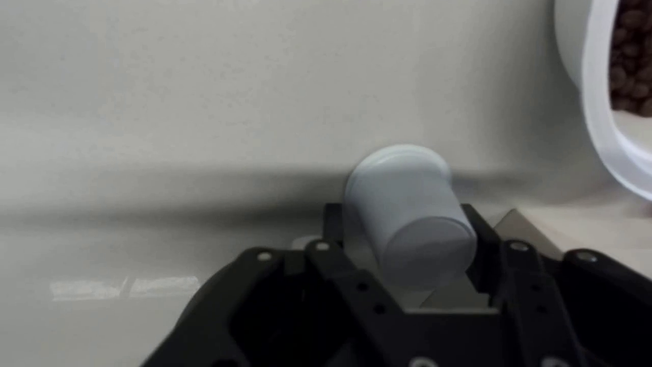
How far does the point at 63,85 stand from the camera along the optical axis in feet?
0.422

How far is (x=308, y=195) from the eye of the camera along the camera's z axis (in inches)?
6.70

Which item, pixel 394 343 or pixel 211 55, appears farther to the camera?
pixel 211 55

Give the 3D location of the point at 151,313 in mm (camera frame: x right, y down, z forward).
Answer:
(-90, 65, 191)

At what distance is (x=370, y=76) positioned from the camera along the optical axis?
14.6 cm

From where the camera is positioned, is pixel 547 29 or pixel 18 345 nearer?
pixel 547 29

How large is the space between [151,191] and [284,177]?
55 millimetres

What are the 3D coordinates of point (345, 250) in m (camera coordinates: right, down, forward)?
(0.009, 0.033, 0.190)

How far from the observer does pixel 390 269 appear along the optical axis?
144 mm

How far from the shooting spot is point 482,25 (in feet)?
0.471

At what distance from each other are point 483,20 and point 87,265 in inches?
7.74

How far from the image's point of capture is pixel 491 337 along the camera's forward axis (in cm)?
8.7

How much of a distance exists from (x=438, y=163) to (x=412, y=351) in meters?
0.113

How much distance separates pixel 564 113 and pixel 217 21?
154mm

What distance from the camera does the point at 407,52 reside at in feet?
0.472

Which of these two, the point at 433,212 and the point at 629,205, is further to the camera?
the point at 629,205

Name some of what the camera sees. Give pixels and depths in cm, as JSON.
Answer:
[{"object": "coffee pod", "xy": [411, 217], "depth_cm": 13.7}]

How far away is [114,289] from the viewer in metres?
0.178
